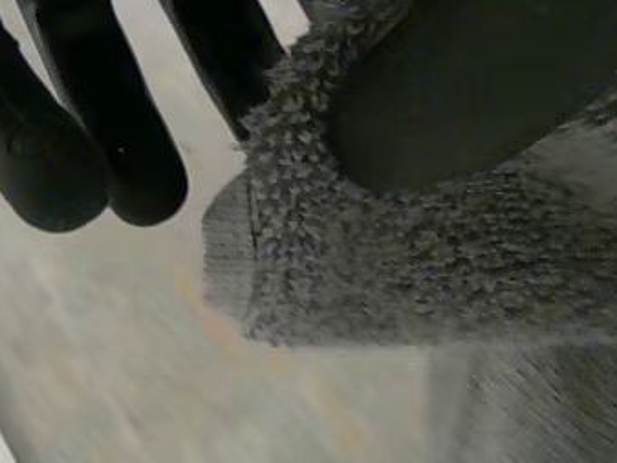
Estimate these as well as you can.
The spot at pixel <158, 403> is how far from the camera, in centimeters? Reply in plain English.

The camera sees the spot at pixel <158, 403> at a depth of 63.6 centimeters.

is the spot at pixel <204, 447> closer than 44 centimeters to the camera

nope

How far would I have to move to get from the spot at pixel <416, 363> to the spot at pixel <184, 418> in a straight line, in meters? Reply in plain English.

Between the spot at pixel <416, 363> and the spot at pixel <184, 418>, the distance is 0.208 meters.

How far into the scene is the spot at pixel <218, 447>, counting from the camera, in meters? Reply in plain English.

The camera sees the spot at pixel <218, 447> at a depth of 0.618 meters.

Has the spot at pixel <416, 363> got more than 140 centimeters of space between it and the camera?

nope

